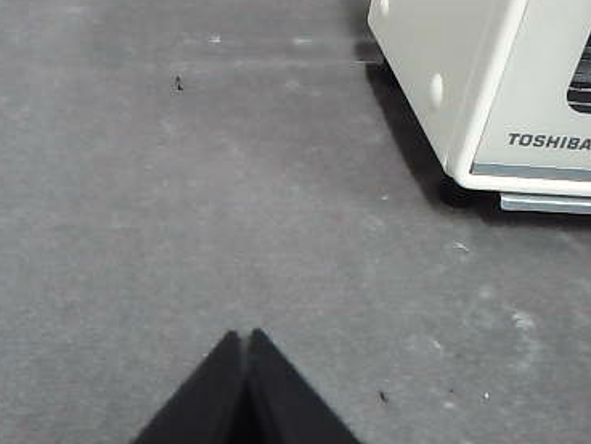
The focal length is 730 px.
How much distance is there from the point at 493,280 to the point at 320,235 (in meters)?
0.083

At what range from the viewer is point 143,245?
0.330m

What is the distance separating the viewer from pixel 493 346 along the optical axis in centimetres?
31.4

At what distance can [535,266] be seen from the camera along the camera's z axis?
36.4 cm

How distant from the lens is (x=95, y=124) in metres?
0.408

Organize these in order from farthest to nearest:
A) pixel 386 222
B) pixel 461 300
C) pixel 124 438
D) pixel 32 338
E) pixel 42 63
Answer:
pixel 42 63 > pixel 386 222 > pixel 461 300 > pixel 32 338 > pixel 124 438

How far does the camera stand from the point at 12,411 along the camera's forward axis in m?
0.250

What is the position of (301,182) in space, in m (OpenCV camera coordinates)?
(0.003, -0.021, 0.391)

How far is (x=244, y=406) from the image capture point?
4.24 inches

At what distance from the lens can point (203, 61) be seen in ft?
1.632

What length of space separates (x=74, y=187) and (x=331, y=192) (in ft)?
0.436

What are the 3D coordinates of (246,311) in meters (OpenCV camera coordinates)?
(-0.021, 0.037, 0.306)

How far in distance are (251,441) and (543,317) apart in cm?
24.9

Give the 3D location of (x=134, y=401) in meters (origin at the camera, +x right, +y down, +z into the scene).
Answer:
(-0.057, 0.063, 0.261)

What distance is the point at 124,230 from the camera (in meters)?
0.335

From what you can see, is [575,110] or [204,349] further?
[575,110]

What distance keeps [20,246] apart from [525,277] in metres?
0.233

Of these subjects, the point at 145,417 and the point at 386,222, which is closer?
the point at 145,417

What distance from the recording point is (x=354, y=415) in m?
0.272

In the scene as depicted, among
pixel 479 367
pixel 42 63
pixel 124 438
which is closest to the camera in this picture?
pixel 124 438

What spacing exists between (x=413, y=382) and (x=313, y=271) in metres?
0.069

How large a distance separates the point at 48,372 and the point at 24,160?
145 millimetres
